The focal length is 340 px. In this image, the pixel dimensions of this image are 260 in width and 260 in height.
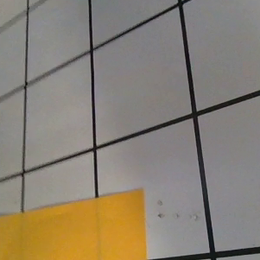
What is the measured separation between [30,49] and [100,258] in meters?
0.254

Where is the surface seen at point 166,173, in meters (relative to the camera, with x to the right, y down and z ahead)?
(0.027, 0.032, 0.251)

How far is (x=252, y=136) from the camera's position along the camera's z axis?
0.216 metres

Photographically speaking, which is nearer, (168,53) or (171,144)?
(171,144)

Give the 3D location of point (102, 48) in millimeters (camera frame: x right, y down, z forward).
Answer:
(-25, -76, 333)

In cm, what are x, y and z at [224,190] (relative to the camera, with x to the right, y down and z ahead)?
(6.3, 4.0, 21.8)

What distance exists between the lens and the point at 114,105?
30.3 cm

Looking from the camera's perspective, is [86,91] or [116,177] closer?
[116,177]

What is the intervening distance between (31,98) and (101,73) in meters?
0.100

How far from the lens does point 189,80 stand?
0.260 metres

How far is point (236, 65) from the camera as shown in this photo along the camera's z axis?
23.8 centimetres

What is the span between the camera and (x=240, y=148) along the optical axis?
0.219 meters

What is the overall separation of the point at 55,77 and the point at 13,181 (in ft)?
0.380

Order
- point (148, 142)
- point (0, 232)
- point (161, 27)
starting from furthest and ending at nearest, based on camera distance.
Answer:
point (0, 232) → point (161, 27) → point (148, 142)

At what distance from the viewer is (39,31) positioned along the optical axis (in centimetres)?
40.9

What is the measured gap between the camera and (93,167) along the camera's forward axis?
0.983 ft

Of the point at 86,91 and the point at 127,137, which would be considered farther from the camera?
the point at 86,91

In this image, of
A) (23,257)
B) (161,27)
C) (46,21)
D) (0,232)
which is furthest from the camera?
(46,21)

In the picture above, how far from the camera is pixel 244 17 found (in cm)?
24.5

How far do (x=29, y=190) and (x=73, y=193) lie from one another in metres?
0.062

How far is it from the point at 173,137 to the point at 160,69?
6.1 centimetres

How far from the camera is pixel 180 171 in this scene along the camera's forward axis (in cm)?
24.4

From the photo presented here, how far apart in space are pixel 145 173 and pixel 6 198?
0.179m
